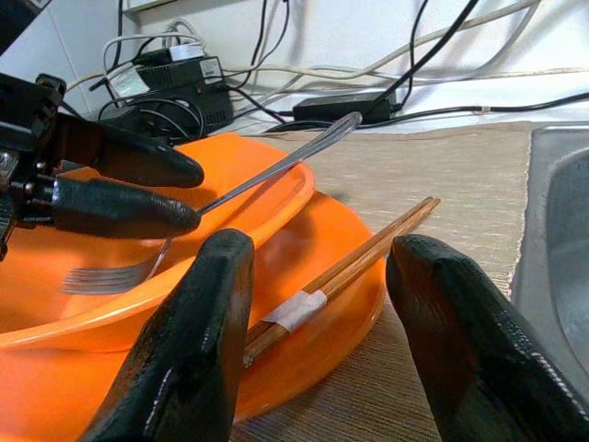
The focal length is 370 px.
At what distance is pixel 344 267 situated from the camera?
0.176 m

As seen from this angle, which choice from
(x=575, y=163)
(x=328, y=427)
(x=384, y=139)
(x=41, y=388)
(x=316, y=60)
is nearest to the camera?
(x=328, y=427)

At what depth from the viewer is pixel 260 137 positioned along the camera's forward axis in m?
0.462

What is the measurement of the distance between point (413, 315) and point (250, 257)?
0.042 m

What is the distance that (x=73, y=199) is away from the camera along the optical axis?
153 mm

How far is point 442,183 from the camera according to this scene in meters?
0.275

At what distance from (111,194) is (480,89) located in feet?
1.428

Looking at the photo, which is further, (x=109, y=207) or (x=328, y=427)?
(x=109, y=207)

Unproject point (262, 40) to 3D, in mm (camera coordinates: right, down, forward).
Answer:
(-46, -269, 562)

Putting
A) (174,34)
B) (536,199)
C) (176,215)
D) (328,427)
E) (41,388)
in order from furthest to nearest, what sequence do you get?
(174,34), (536,199), (176,215), (41,388), (328,427)

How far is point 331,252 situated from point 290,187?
1.67 inches

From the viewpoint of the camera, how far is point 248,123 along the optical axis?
0.575 m

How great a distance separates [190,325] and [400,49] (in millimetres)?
466

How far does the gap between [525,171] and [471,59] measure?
23.2cm

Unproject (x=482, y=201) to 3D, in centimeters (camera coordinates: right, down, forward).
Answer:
(12.5, -1.0, 24.2)

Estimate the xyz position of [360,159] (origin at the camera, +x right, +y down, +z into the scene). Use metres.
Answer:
(0.065, -0.055, 0.356)

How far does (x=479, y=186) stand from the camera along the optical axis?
26.0cm

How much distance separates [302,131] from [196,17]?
0.312 metres

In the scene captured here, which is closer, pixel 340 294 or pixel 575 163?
pixel 340 294

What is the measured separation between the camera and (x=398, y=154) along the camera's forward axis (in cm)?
35.1

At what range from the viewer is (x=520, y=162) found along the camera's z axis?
0.279 metres

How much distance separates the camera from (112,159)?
0.688ft

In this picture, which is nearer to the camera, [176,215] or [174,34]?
[176,215]
